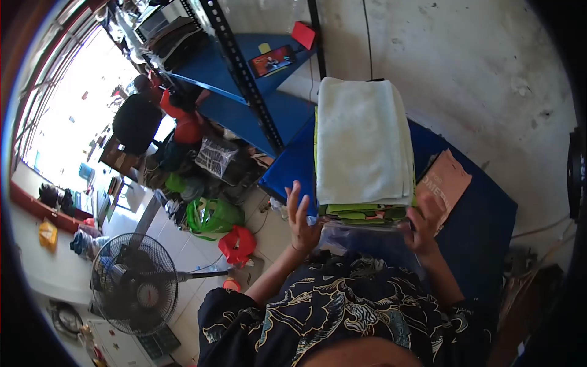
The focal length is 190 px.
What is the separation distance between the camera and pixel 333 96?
1.200 ft

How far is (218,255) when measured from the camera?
1.34m

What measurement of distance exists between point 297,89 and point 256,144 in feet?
1.34

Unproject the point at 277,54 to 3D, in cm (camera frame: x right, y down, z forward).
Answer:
(-6.0, -41.1, 53.9)

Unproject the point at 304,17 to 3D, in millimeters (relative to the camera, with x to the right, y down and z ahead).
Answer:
(36, -622, 544)

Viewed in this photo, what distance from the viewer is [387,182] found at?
11.87 inches

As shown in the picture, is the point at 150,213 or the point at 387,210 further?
the point at 150,213

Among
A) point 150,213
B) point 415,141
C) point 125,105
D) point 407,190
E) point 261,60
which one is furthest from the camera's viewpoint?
point 150,213

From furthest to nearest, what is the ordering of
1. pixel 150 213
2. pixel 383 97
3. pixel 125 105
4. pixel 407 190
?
1. pixel 150 213
2. pixel 125 105
3. pixel 383 97
4. pixel 407 190

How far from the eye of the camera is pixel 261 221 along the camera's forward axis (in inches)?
57.01

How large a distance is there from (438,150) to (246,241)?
1381mm

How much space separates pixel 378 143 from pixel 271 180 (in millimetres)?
500

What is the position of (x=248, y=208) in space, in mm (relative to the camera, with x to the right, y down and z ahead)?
(-382, 267, 1493)

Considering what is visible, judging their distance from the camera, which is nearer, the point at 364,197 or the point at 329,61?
the point at 364,197

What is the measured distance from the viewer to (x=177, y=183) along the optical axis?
1202 mm

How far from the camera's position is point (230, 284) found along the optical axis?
1189 mm

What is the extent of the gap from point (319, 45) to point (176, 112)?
4.271 feet

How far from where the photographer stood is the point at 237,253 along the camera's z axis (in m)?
1.30

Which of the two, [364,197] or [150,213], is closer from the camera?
[364,197]

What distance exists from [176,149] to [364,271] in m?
1.52

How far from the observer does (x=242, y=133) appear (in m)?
1.16

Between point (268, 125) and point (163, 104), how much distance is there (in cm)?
128.9

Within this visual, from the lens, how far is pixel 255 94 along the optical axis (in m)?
0.53
